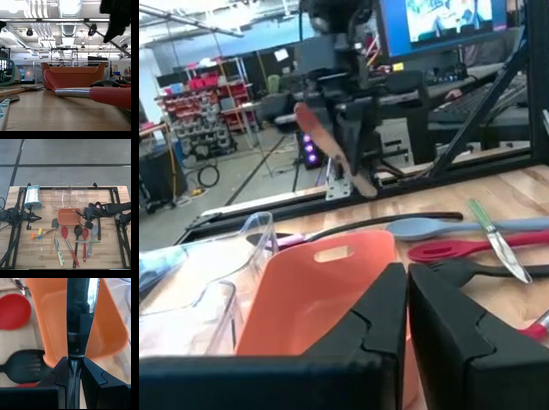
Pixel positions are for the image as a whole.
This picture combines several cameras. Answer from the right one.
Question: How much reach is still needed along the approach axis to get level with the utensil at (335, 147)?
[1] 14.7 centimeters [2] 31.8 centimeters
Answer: 2

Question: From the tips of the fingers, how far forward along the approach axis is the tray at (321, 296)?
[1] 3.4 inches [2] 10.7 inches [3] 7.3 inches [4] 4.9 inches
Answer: 2

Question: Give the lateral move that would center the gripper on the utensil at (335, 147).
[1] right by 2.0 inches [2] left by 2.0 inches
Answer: 2

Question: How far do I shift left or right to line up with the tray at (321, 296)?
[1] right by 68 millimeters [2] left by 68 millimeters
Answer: 2

